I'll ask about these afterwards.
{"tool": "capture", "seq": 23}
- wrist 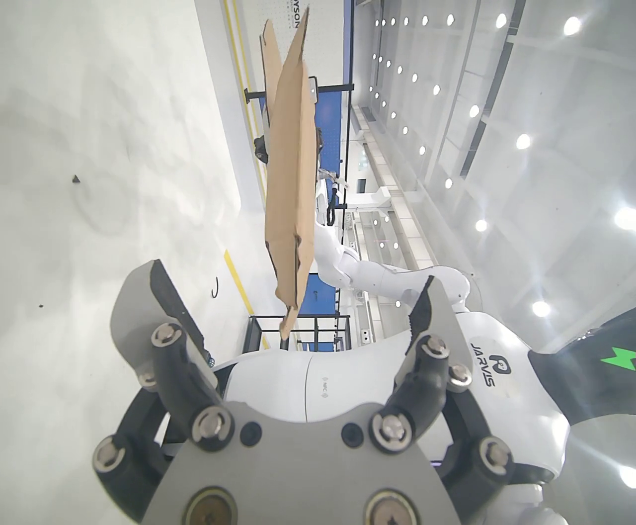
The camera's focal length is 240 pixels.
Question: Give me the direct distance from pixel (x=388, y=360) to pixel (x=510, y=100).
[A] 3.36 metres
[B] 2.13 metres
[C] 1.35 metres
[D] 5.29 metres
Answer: [D] 5.29 metres

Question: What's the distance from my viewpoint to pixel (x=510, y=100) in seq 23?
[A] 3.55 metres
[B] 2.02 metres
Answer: [A] 3.55 metres

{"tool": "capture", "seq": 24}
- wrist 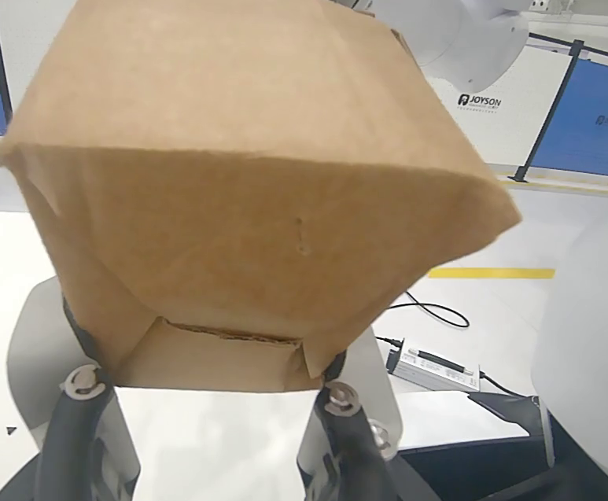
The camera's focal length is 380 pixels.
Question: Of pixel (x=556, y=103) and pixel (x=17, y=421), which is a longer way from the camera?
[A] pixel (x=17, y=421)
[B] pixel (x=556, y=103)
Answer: [B] pixel (x=556, y=103)

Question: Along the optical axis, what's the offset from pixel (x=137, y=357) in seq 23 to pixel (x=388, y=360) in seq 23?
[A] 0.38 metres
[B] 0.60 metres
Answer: [A] 0.38 metres

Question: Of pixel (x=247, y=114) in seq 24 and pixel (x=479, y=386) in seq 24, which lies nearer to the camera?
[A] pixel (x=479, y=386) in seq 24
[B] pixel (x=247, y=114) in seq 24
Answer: [B] pixel (x=247, y=114) in seq 24

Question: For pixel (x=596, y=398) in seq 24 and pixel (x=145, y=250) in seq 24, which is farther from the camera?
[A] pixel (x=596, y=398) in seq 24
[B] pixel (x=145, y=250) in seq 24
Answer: [A] pixel (x=596, y=398) in seq 24

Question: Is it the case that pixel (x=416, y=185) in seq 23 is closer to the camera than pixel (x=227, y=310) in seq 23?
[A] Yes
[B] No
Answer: [B] No

